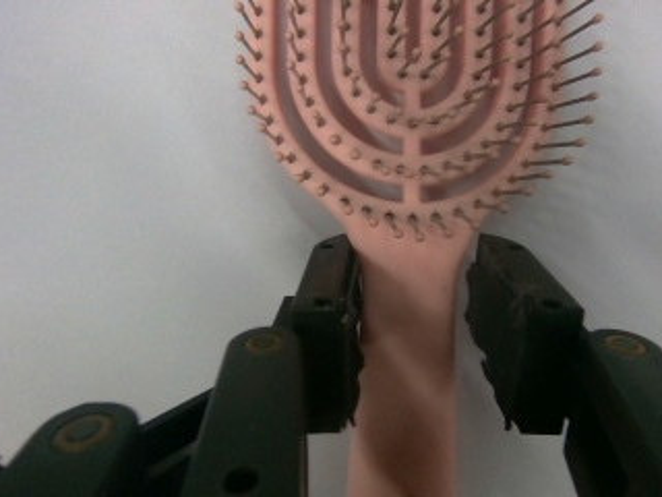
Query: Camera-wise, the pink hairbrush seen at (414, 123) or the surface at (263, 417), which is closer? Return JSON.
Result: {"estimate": "surface at (263, 417)"}
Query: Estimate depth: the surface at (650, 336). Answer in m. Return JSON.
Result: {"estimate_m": 0.117}
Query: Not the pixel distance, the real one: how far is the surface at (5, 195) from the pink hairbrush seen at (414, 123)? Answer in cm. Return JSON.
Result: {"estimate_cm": 10.4}
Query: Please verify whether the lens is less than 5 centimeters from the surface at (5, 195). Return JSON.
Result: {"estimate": false}
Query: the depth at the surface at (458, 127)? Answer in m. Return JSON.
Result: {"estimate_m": 0.082}
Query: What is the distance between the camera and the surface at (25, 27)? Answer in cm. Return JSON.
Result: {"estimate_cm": 11.1}
